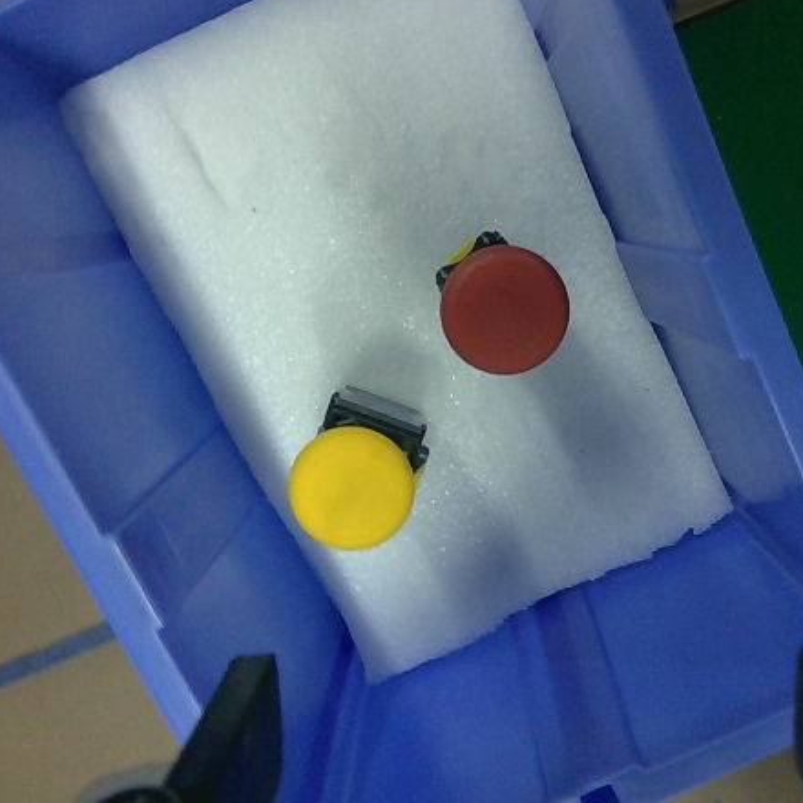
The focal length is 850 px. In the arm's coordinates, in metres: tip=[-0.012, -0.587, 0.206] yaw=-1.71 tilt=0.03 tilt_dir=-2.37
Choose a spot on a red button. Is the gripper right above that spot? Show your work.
Red button: pixel (506, 302)
Going straight down, the gripper lands at: (491, 457)
Offset right in the image ≈ 0.002 m
Offset up in the image ≈ 0.065 m
Image right, in the arm's axes = (cos(yaw), sin(yaw)) = (cos(-1.71), sin(-1.71)) = (-0.139, -0.990)
Image up, in the arm's axes = (-sin(yaw), cos(yaw)) = (0.990, -0.139)
Move = offset right × image right + offset up × image up = 0.002 × (-0.139, -0.990) + 0.065 × (0.990, -0.139) = (0.064, -0.011) m
New position = tip + move = (-0.012, -0.587) + (0.064, -0.011) = (0.052, -0.598) m
Distance to move = √(0.064² + (-0.011)²) = 0.065 m
Lined up (within 0.02 m)? 0.065 ≥ 0.02, so no
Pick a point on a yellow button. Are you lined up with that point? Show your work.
Yellow button: pixel (353, 482)
Going straight down, the gripper lands at: (491, 457)
Offset right in the image ≈ -0.045 m
Offset up in the image ≈ 0.011 m (as if seen from straight overhead; perspective puts the point's pixel below the landing spot)
Image right, in the arm's axes = (cos(yaw), sin(yaw)) = (cos(-1.71), sin(-1.71)) = (-0.139, -0.990)
Image up, in the arm's axes = (-sin(yaw), cos(yaw)) = (0.990, -0.139)
Move = offset right × image right + offset up × image up = -0.045 × (-0.139, -0.990) + 0.011 × (0.990, -0.139) = (0.017, 0.043) m
New position = tip + move = (-0.012, -0.587) + (0.017, 0.043) = (0.005, -0.544) m
Distance to move = √(0.017² + 0.043²) = 0.046 m
Lined up (within 0.02 m)? 0.046 ≥ 0.02, so no
